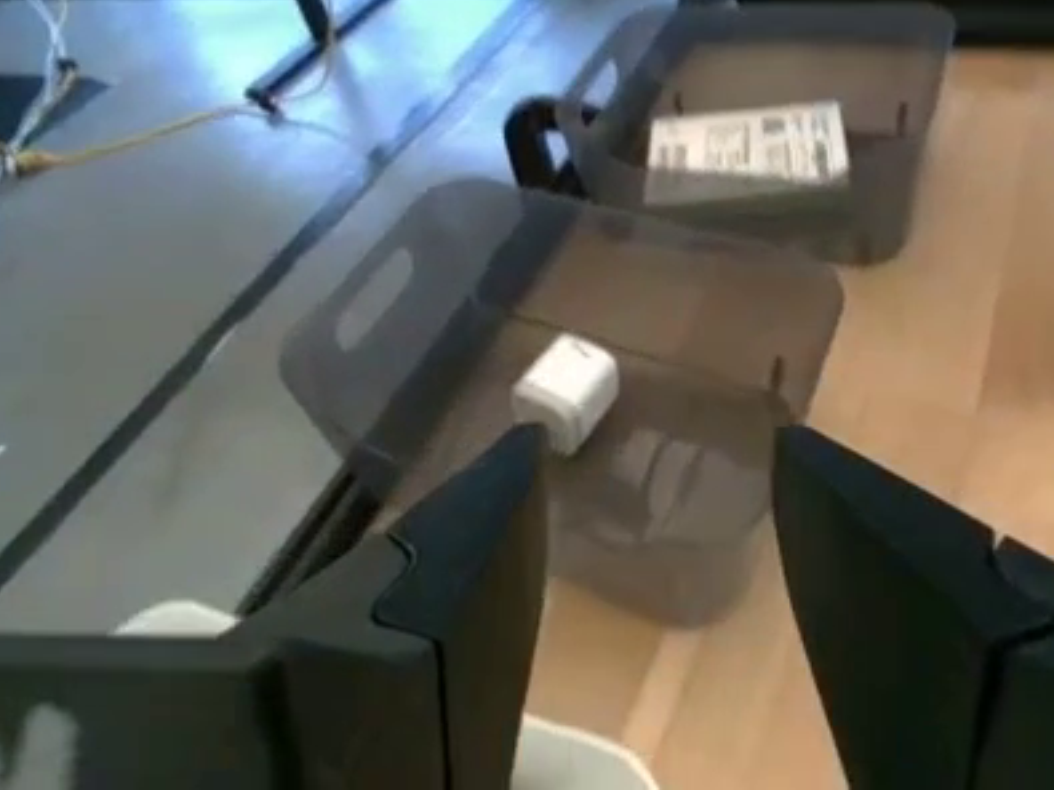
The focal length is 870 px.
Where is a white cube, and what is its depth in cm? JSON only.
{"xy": [564, 388], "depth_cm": 36.7}
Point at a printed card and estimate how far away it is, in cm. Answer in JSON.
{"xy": [751, 148], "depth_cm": 50.5}
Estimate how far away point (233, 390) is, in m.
1.77
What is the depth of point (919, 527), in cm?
7.7
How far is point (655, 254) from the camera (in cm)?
37.7
